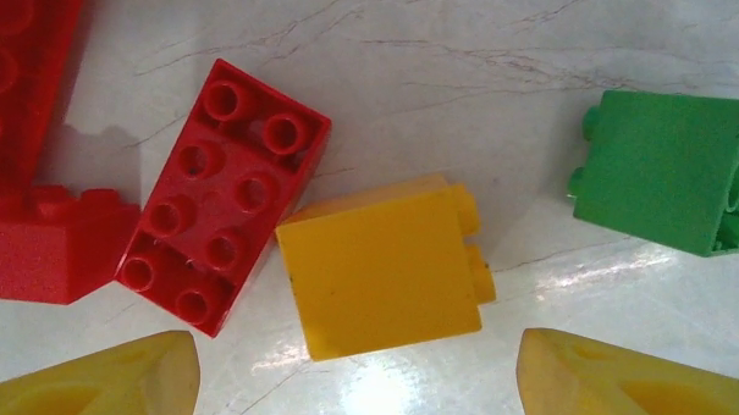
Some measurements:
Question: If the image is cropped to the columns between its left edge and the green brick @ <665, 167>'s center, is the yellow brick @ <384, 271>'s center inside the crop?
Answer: yes

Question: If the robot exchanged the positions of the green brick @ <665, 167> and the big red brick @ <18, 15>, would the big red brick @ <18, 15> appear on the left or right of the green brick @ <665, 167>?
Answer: right

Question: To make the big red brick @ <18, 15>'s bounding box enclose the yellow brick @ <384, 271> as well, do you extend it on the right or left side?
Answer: right

